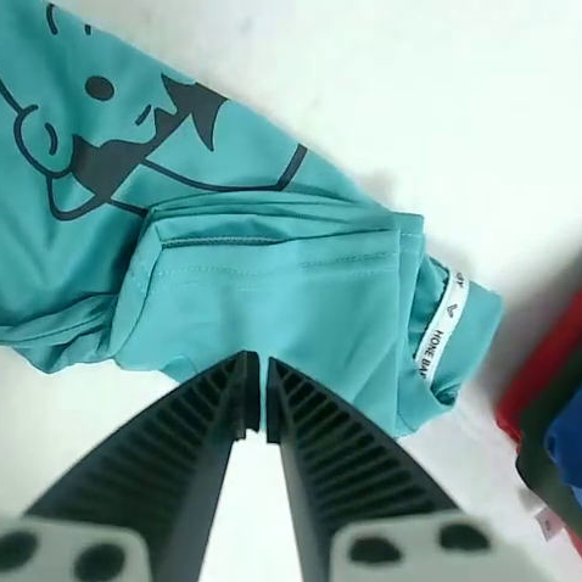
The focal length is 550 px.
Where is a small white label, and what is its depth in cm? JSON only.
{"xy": [446, 323], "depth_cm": 23.8}
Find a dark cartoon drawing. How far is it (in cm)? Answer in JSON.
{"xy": [95, 133], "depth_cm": 21.9}
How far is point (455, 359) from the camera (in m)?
0.240
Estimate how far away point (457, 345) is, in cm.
23.9
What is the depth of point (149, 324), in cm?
22.8
